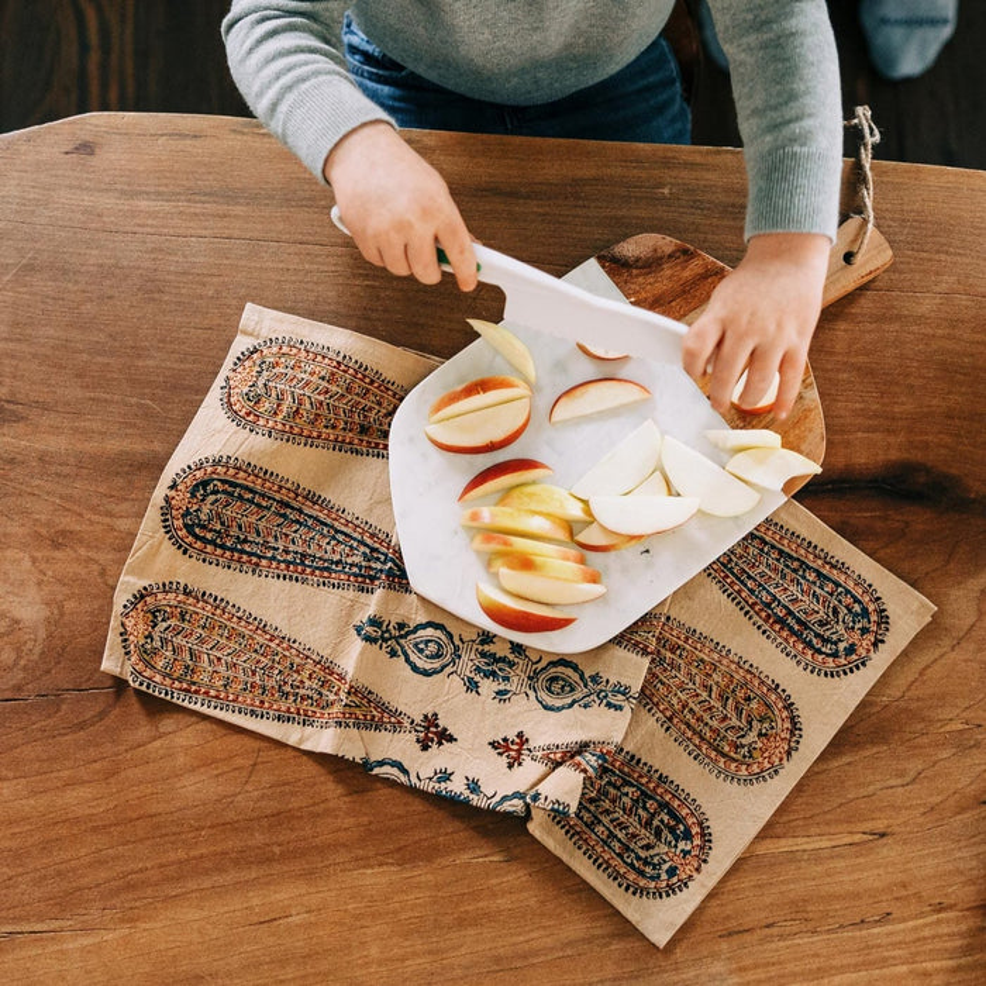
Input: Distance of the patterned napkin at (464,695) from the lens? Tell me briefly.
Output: About 34.3 inches from the camera.
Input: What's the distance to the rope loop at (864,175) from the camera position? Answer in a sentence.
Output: It's 35.9 inches away.
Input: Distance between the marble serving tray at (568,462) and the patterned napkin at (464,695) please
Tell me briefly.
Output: roughly 6.8 inches
